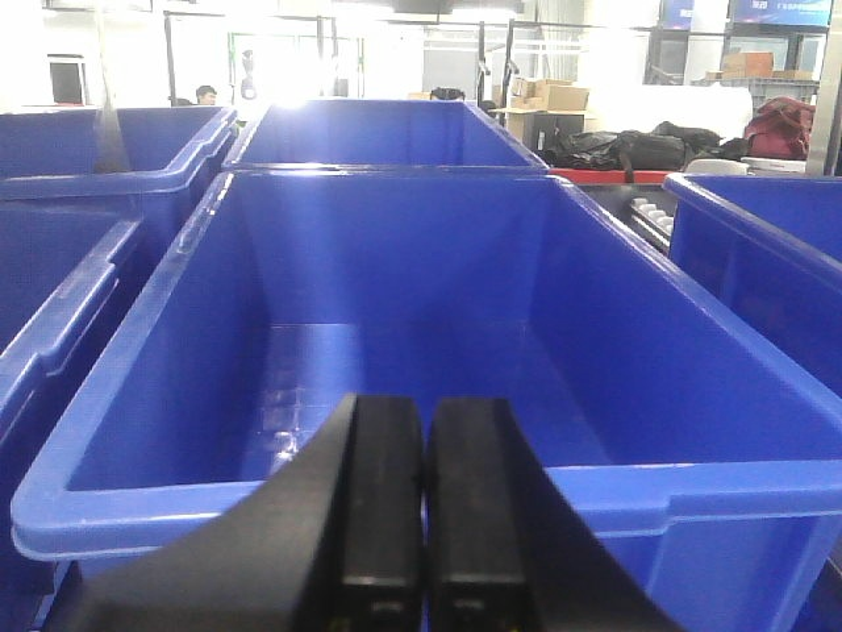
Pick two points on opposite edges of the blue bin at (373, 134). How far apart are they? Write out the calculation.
True span ~ 34.6 cm
Edges: (242, 133), (510, 136)
Span in the image = sqrt((510 - 242)**2 + (136 - 133)**2) = 268 px
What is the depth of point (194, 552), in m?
0.068
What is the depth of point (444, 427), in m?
0.106
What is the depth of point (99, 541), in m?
0.233
